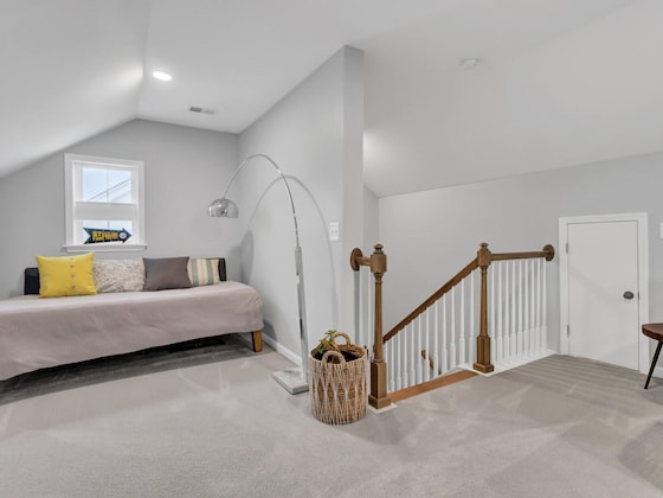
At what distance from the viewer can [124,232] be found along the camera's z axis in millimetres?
3935

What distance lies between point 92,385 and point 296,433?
171 centimetres

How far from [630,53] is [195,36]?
269 centimetres

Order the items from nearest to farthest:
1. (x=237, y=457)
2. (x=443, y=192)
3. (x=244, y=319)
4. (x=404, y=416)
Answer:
(x=237, y=457), (x=404, y=416), (x=244, y=319), (x=443, y=192)

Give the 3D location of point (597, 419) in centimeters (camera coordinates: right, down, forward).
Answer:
(150, 96, 209)

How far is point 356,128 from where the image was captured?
2.53 m

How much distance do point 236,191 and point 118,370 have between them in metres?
2.25

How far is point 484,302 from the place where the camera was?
291 cm

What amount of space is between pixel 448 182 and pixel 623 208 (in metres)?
1.70

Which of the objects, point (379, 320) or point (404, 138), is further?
point (404, 138)

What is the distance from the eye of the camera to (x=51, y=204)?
3572mm

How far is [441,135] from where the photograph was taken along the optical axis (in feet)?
11.6

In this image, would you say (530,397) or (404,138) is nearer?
(530,397)

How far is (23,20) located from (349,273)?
2.09 metres

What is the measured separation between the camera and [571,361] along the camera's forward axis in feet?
10.3

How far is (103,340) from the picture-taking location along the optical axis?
9.19 ft

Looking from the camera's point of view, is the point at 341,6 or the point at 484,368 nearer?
the point at 341,6

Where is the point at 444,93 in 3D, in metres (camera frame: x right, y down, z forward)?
(0.93, -1.28, 3.04)

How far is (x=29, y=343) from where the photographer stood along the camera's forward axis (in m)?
2.54

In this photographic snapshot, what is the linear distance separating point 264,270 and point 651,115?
10.9ft

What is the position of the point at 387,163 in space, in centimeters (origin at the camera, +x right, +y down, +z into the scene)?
(66, -100, 432)

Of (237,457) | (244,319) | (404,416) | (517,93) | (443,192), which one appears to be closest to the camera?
(237,457)

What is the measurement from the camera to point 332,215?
103 inches
